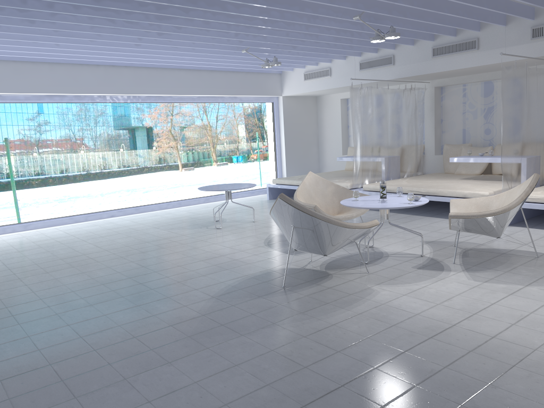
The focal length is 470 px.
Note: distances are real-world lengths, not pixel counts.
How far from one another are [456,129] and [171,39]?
507 centimetres

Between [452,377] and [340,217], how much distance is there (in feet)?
9.45

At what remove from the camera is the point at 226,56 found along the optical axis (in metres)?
7.59

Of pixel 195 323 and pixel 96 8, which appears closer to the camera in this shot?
pixel 195 323

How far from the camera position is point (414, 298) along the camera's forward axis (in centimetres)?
338

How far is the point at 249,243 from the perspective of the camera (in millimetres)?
5397

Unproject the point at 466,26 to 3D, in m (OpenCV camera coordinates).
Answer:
(2.56, -2.33, 6.20)

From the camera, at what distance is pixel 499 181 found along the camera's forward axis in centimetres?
656

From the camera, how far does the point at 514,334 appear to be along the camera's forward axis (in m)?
2.71

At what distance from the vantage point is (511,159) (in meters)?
5.62

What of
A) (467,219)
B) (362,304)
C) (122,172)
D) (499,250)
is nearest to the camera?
(362,304)

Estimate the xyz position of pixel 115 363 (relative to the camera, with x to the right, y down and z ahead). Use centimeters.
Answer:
(-88, 89, 263)

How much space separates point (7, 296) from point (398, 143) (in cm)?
605

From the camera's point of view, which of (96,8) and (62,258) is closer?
(96,8)

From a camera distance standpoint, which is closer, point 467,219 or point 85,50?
point 467,219

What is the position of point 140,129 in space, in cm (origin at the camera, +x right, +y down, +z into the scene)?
(-272, -155, 976)

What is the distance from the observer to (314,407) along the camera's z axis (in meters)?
2.11

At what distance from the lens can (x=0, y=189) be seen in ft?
27.1

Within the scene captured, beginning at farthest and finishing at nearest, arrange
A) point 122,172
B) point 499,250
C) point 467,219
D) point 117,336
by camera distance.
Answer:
1. point 122,172
2. point 499,250
3. point 467,219
4. point 117,336

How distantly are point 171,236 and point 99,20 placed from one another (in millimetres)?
2646

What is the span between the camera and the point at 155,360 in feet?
8.66

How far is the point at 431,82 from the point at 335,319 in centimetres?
632

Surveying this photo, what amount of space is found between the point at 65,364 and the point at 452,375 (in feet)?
6.84
